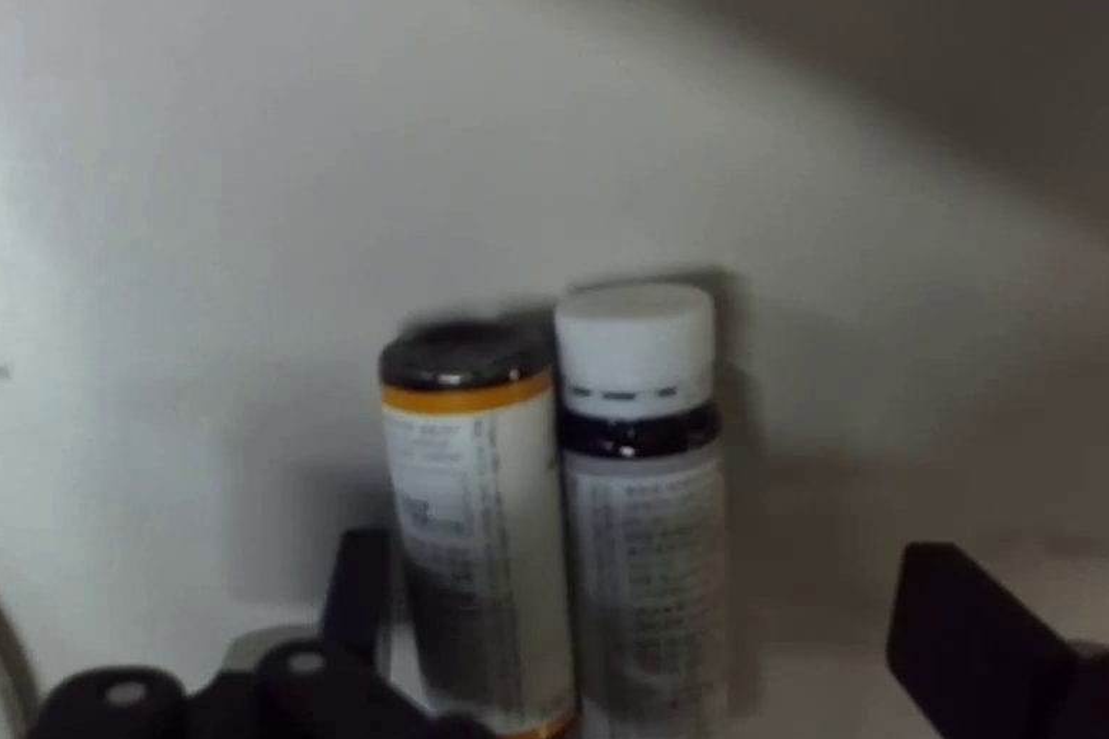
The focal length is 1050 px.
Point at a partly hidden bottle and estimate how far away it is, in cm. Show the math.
Location: (638, 330)
Edges: (570, 548), (724, 539)
Size in pixels = √((724 - 570)² + (548 - 539)²) = 154 px
Actual size ≈ 2.2 cm
Depth = focal length × actual size / size in pixels = 1050 × 2.2 / 154 = 15.0 cm
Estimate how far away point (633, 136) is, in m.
0.15
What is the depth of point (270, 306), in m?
0.15
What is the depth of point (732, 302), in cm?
15.8
